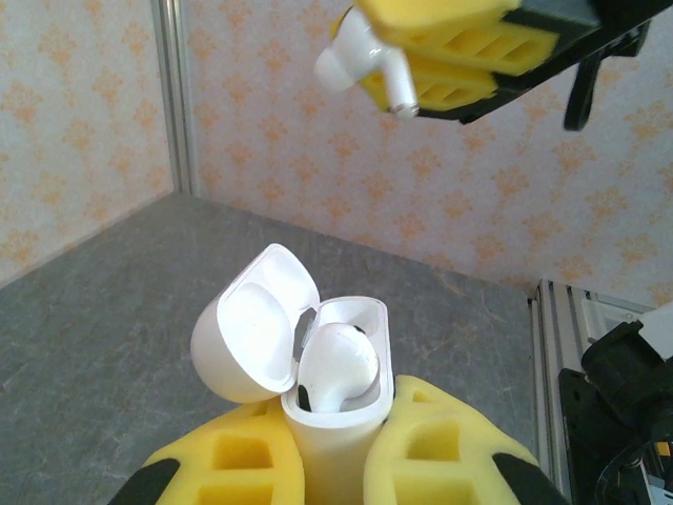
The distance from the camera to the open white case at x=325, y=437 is 7.0 centimetres.
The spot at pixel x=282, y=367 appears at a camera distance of 7.8 centimetres.
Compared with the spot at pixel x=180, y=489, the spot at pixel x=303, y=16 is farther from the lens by 59.0 centimetres.
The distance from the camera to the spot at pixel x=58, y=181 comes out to 62.2 centimetres.
